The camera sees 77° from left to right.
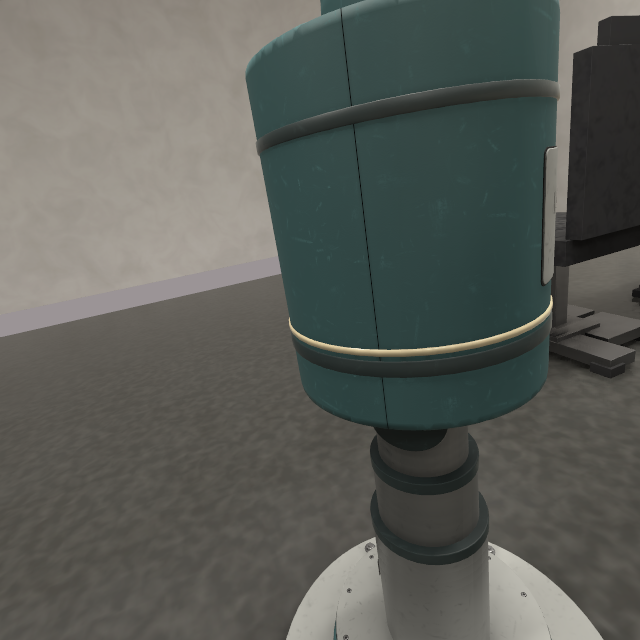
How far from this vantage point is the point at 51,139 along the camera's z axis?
441.1 cm

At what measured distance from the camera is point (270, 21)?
16.203ft

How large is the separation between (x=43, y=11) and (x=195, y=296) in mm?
3388

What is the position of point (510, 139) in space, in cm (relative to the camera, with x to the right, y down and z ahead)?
(14.3, -13.5, 29.8)

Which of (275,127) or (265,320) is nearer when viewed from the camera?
(275,127)

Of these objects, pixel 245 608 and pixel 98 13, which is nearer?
pixel 245 608

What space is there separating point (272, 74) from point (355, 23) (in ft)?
0.261

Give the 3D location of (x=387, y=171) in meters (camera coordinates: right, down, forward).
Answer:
(0.051, -0.111, 0.298)

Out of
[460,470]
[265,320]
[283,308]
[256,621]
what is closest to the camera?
[460,470]

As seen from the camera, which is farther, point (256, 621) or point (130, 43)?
point (130, 43)

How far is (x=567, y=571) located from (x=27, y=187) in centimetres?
558.5

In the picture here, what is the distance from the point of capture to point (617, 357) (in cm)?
149.5

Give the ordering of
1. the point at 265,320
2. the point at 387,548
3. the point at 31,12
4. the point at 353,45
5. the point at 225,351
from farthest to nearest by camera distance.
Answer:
the point at 31,12, the point at 265,320, the point at 225,351, the point at 387,548, the point at 353,45

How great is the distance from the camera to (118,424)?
5.677ft

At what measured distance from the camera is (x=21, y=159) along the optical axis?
14.289ft

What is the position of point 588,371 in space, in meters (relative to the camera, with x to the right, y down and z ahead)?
(1.054, 0.202, 1.563)

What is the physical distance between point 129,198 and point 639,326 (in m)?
5.051

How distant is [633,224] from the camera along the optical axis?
54.97 inches

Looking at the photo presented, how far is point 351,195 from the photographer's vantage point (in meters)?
0.313

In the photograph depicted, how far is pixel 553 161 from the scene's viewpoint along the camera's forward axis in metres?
0.338

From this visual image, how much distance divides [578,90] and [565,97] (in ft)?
13.196

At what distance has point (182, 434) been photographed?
5.168 ft

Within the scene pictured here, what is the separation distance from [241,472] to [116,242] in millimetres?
4471
